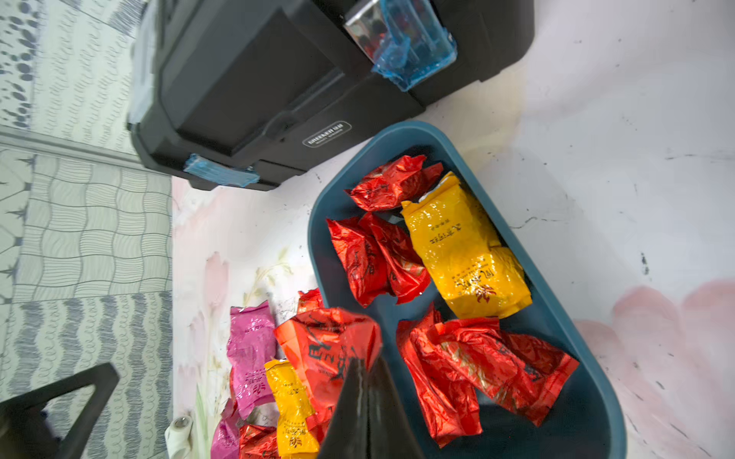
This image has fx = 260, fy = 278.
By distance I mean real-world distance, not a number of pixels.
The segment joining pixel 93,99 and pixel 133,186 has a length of 25.1 cm.
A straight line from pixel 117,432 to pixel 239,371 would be 50.1 cm long.
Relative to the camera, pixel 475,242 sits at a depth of 19.1 cm.
